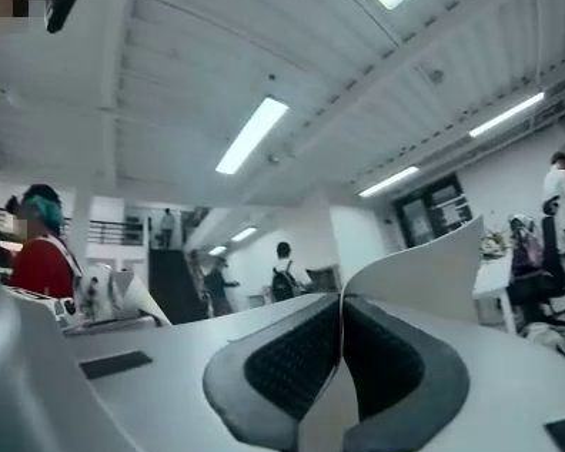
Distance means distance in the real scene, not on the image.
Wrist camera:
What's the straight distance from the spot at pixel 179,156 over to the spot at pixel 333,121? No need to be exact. Looks like 2.1 m.
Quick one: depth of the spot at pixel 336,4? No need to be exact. About 1.1 m from the camera.
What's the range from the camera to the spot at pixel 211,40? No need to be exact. 1.4 m from the camera.
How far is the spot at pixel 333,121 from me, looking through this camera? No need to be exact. Roughly 2.1 m.
